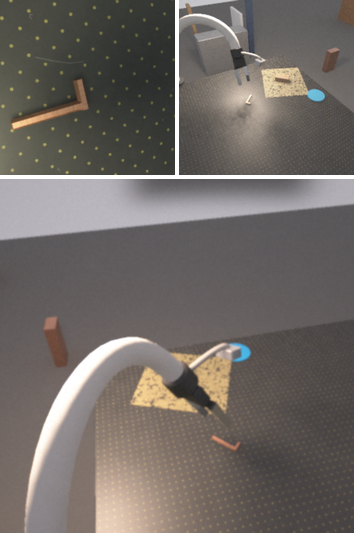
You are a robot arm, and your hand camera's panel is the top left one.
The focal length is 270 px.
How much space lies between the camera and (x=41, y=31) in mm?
224

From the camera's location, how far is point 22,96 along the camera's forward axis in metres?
0.224

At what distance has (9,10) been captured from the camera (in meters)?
0.214

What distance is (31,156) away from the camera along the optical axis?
9.12 inches

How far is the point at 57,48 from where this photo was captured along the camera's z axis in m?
0.230

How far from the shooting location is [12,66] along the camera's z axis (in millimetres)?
219

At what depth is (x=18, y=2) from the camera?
216mm

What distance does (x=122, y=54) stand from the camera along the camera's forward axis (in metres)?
0.251
